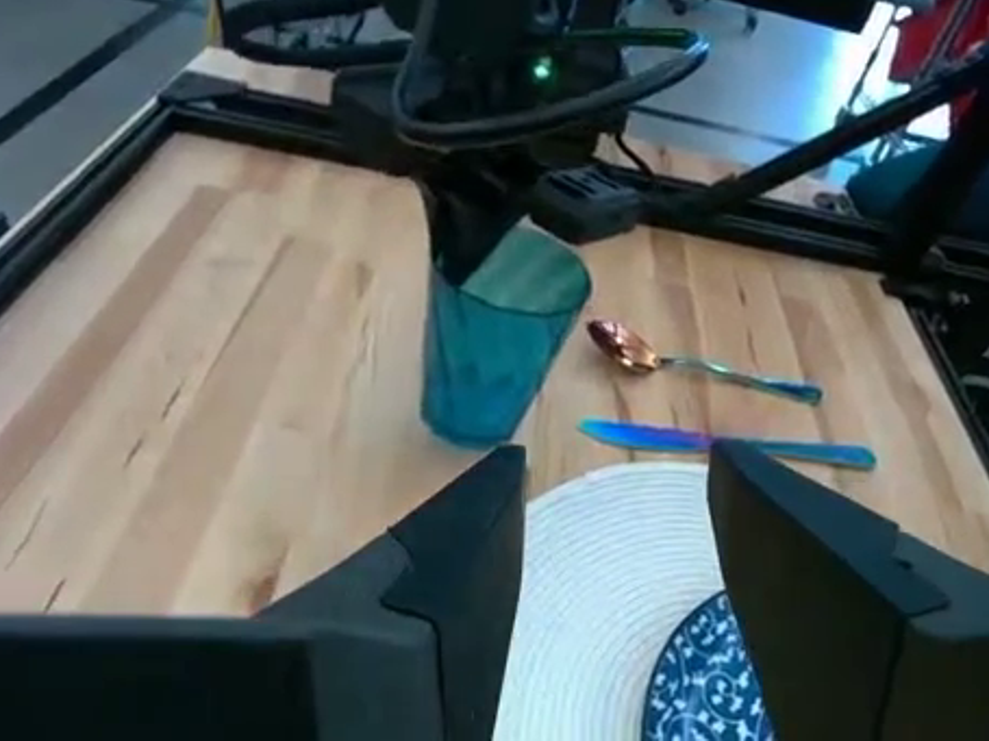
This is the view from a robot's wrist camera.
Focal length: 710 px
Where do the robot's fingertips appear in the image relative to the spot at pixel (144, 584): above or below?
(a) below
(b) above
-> b
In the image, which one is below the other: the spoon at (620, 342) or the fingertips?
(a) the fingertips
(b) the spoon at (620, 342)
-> a
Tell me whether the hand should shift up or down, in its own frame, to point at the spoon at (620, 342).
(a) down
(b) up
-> a
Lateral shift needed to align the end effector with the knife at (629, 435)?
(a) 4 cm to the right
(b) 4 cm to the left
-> a
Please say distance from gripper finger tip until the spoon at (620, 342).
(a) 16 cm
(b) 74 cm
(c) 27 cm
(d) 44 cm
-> d
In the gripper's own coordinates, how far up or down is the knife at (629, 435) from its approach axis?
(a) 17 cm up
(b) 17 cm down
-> b
